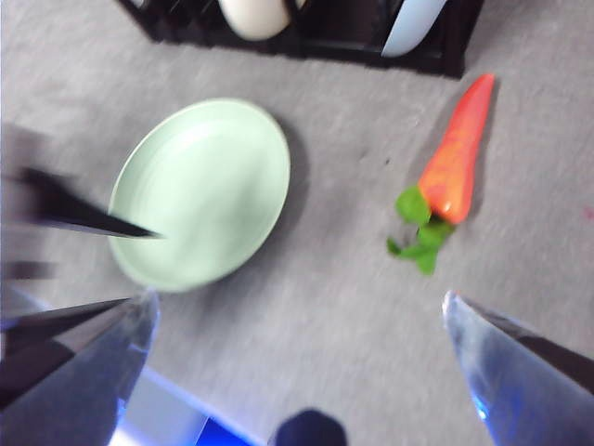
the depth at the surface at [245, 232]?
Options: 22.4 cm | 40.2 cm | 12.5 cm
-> 40.2 cm
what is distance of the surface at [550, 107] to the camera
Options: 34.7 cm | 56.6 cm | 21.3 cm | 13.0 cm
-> 34.7 cm
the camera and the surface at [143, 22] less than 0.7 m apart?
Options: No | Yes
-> Yes
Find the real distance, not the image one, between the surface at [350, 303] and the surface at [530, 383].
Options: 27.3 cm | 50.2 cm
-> 27.3 cm
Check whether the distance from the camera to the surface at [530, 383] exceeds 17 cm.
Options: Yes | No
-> No
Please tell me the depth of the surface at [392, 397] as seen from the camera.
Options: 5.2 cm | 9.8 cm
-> 9.8 cm
